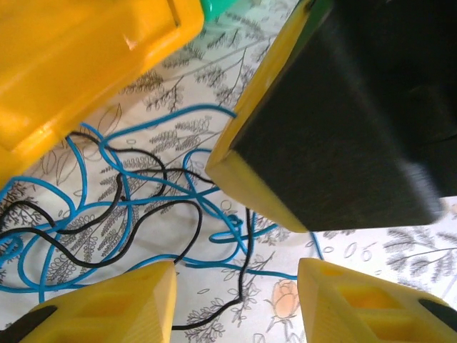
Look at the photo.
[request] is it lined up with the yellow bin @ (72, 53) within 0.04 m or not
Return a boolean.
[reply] false
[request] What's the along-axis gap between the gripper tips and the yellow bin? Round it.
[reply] 0.04 m
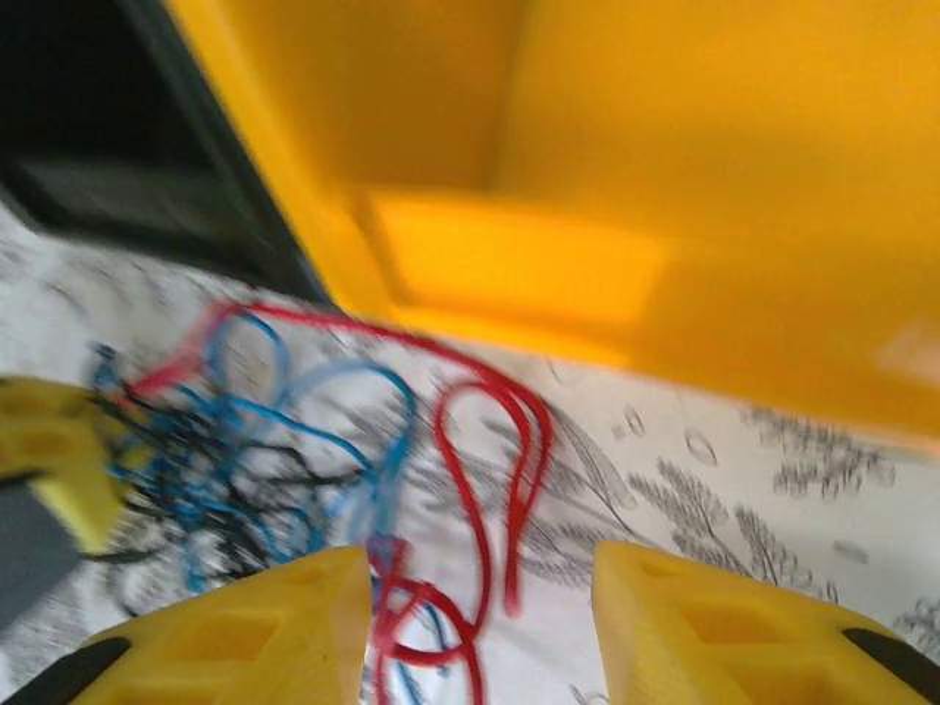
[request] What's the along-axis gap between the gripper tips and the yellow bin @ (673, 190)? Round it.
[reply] 0.04 m
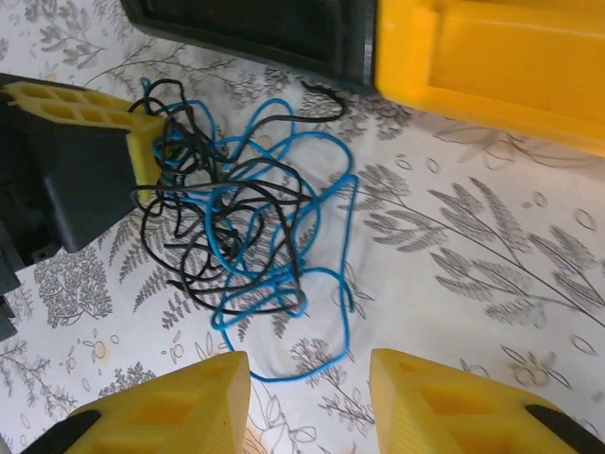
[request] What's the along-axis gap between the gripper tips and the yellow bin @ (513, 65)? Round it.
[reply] 0.02 m
